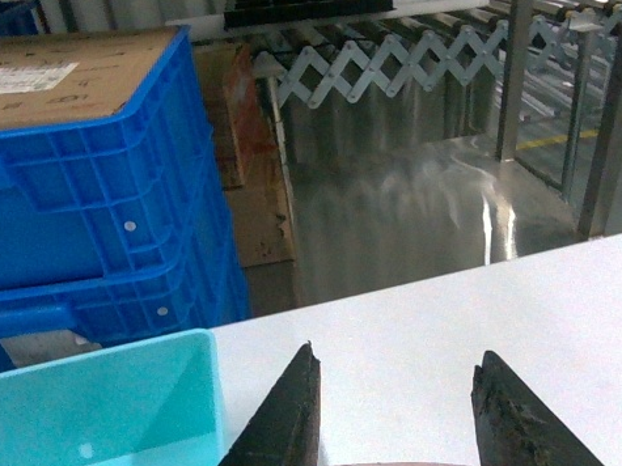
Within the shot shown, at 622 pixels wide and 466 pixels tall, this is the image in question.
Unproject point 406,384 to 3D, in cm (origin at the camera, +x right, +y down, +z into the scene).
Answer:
(8.3, 13.2, 44.9)

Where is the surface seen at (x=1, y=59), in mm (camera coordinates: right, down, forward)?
(-406, -229, 724)

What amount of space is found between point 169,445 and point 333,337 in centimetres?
17.3

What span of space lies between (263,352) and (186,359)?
0.126 m

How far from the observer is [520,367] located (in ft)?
1.487

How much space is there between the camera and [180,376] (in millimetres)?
380

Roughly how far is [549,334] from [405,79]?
42.24 inches

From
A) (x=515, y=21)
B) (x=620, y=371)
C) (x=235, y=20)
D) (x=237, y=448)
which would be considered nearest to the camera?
(x=237, y=448)

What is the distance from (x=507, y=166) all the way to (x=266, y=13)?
778mm

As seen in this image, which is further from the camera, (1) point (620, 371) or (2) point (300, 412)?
(1) point (620, 371)

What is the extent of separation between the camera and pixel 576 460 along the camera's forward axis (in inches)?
2.69

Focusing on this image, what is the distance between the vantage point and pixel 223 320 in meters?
0.764

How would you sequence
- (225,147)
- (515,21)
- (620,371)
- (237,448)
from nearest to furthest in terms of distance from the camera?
1. (237,448)
2. (620,371)
3. (225,147)
4. (515,21)

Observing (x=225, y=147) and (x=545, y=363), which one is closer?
(x=545, y=363)

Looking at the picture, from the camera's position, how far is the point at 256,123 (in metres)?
1.132

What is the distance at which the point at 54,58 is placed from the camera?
28.24 inches

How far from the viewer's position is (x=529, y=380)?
0.441 m

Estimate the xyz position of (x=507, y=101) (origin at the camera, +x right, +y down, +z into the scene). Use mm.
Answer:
(479, -322, 1256)

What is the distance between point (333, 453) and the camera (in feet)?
1.280

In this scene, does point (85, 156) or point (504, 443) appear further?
point (85, 156)

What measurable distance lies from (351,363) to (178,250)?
0.217 metres

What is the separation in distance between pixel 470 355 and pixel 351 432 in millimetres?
138

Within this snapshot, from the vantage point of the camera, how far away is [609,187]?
97.1 cm
